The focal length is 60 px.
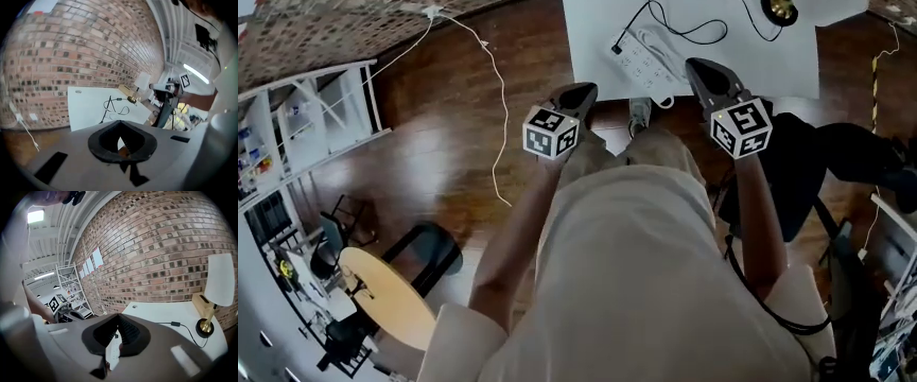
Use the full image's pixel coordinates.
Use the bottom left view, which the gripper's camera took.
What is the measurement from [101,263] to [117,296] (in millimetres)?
550

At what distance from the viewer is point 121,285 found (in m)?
0.723

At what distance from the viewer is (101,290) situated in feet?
3.423

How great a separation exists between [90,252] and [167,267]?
3.788 ft

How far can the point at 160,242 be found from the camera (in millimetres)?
336

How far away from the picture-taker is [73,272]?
203.1 cm

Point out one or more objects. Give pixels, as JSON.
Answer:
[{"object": "lamp", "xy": [219, 281]}]

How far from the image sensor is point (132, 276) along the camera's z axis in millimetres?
589

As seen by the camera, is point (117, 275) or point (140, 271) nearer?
point (140, 271)

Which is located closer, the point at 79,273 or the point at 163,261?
the point at 163,261

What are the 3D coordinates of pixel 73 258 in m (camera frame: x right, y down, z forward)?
(-1.641, -0.996, 1.610)

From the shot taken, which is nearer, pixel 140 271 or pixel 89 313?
pixel 140 271

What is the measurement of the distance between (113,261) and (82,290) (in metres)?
1.586

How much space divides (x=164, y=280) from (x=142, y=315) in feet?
1.184

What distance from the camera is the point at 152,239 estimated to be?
36.1 cm

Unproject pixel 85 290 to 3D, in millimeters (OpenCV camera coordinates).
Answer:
(-1064, 127, 1635)

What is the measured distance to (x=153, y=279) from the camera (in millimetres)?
473
